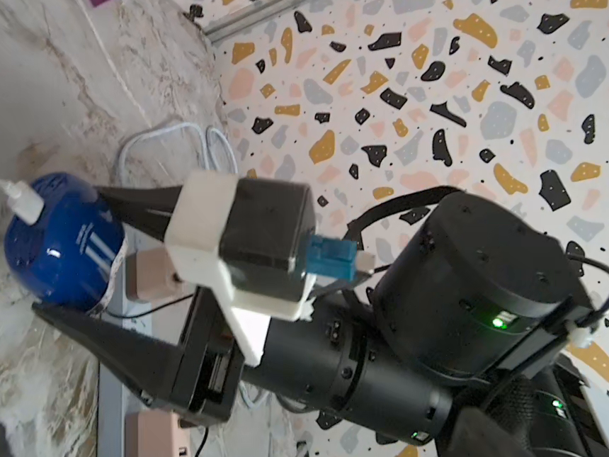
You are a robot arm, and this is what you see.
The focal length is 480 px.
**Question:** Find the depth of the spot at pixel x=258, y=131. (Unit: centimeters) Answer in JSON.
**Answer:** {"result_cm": 90.0}

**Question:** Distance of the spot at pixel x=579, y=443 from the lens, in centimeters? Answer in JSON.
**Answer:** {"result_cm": 27.9}

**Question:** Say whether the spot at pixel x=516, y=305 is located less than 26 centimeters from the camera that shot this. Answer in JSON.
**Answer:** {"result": true}

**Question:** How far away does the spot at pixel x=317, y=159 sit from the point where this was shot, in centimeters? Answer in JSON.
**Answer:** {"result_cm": 87.8}

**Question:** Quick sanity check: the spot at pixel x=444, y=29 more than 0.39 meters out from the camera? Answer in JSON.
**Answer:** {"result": true}

